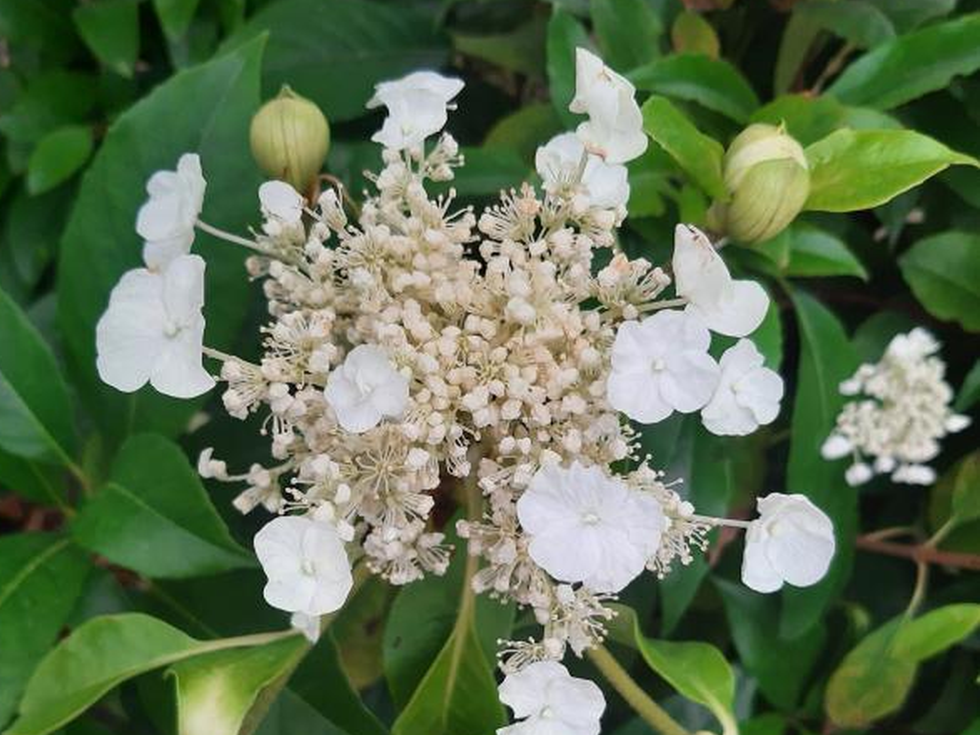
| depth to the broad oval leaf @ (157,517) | 331 millimeters |
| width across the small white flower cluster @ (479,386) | 136 millimeters |
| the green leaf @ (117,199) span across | 38 millimeters |
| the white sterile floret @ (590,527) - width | 24 millimeters |
